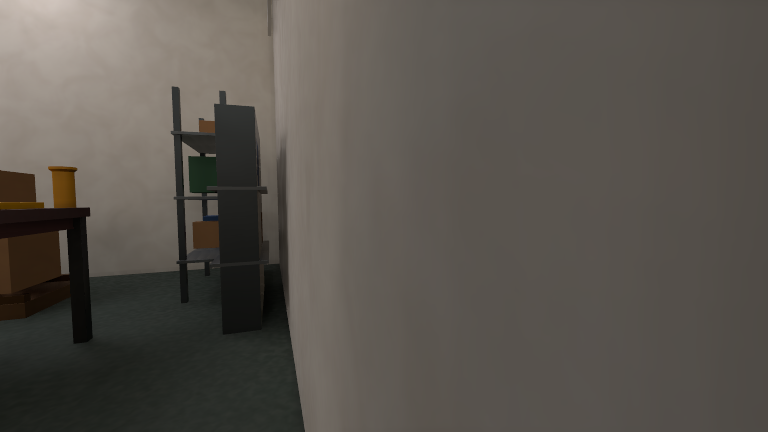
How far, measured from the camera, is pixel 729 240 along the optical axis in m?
0.076

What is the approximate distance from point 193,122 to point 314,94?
13.898 ft

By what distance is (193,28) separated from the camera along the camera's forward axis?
4136 mm

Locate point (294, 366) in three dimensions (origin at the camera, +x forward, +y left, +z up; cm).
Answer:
(172.7, 47.3, -79.6)

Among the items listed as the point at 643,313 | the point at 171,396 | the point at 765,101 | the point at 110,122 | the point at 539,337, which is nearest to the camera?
the point at 765,101

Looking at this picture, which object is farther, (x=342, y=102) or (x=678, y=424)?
(x=342, y=102)

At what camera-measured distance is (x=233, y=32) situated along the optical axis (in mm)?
4287

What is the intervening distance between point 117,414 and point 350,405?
1484mm

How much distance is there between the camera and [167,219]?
13.546 ft

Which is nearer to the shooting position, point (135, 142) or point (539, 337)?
point (539, 337)

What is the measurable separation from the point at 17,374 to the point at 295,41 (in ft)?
7.194

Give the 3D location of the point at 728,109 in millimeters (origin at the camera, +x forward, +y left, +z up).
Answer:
(75, -79, 25)

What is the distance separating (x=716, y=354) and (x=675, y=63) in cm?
7.3

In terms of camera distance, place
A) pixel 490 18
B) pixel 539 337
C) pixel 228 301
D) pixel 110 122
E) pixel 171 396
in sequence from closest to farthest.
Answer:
pixel 539 337 → pixel 490 18 → pixel 171 396 → pixel 228 301 → pixel 110 122

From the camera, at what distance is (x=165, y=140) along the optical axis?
408.7 cm

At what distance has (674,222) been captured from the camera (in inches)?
3.39

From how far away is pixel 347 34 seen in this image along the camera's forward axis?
0.422 meters

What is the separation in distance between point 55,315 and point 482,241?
3646 millimetres

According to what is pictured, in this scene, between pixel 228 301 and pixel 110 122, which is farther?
pixel 110 122

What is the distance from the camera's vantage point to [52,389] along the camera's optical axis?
154.2cm

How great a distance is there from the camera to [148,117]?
4.018 meters

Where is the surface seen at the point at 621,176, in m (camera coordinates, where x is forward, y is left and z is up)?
(0.099, -0.072, 0.012)

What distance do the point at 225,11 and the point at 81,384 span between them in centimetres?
441.8
